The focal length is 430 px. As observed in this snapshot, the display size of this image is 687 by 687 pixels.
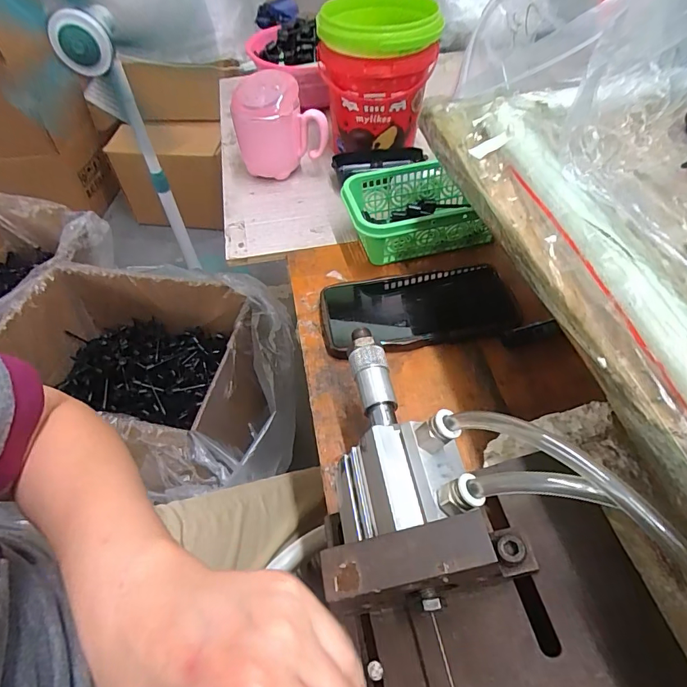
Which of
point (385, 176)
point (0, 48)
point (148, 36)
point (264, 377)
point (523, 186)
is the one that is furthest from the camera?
point (148, 36)

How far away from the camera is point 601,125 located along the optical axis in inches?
10.45

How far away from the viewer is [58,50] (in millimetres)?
787

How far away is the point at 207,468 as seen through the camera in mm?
622

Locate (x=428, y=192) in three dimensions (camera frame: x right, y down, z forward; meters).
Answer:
(0.091, -0.162, 0.455)

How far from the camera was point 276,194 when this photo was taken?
20.22 inches

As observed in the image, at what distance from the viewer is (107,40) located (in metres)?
0.773

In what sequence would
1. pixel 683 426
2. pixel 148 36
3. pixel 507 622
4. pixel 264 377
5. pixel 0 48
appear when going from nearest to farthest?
pixel 683 426 → pixel 507 622 → pixel 264 377 → pixel 0 48 → pixel 148 36

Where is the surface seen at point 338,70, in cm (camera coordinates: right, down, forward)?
(-0.6, -30.2, 46.3)

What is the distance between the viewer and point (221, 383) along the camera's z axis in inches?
27.29

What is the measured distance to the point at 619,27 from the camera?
8.11 inches

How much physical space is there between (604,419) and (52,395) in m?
0.366

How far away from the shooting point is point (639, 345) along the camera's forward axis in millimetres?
177

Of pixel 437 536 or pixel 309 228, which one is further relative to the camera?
pixel 309 228

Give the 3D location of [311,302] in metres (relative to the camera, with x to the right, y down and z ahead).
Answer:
(-0.031, -0.039, 0.401)

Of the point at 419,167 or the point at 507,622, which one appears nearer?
the point at 507,622

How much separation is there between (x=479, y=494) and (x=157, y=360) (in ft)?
2.584

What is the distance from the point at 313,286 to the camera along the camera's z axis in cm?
41.3

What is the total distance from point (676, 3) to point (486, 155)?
0.107 m

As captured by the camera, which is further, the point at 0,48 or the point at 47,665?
the point at 0,48

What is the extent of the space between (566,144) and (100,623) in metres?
0.324

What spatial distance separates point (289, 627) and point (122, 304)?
89.2 centimetres

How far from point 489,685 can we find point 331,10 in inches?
23.67
